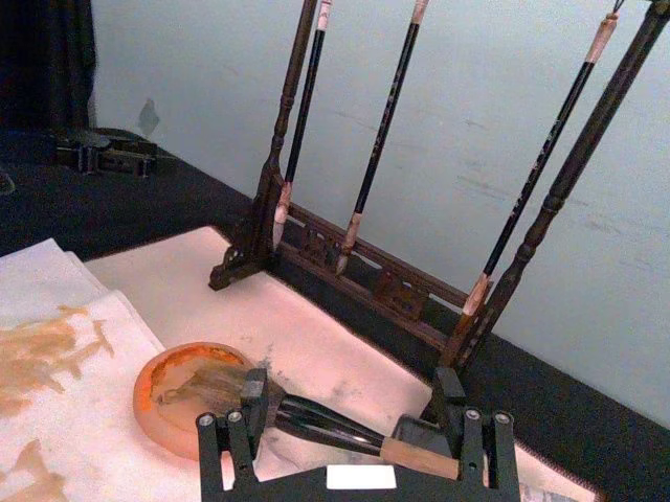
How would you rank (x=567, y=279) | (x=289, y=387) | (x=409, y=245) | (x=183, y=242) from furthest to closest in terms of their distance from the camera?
(x=409, y=245) > (x=183, y=242) > (x=567, y=279) > (x=289, y=387)

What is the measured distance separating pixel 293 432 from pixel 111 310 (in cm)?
19.5

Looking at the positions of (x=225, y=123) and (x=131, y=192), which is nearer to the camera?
(x=131, y=192)

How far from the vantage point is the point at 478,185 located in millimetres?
477

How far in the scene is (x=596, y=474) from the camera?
35.2 cm

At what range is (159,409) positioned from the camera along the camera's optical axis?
0.28 metres

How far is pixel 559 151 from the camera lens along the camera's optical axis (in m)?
0.42

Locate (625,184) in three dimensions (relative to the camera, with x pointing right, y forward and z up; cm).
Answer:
(28.4, 39.5, 6.5)

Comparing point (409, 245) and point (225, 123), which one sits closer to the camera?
point (409, 245)

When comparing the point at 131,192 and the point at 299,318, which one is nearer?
the point at 299,318

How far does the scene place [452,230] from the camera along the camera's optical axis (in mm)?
509

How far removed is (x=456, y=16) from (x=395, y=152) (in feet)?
0.53

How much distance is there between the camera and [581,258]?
0.43m

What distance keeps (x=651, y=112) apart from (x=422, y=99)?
224 millimetres

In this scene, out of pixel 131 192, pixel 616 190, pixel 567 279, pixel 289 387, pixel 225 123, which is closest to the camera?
pixel 289 387

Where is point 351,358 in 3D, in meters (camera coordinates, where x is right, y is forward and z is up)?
(0.018, 0.402, -0.104)

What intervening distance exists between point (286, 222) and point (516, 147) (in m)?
0.27

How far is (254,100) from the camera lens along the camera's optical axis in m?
0.64

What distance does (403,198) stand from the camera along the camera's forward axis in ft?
1.76

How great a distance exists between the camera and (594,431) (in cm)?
39.4

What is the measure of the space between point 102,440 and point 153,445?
0.108 feet

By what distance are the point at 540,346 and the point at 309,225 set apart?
0.31 meters

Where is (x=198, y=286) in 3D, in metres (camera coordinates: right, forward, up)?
(-0.145, 0.447, -0.038)
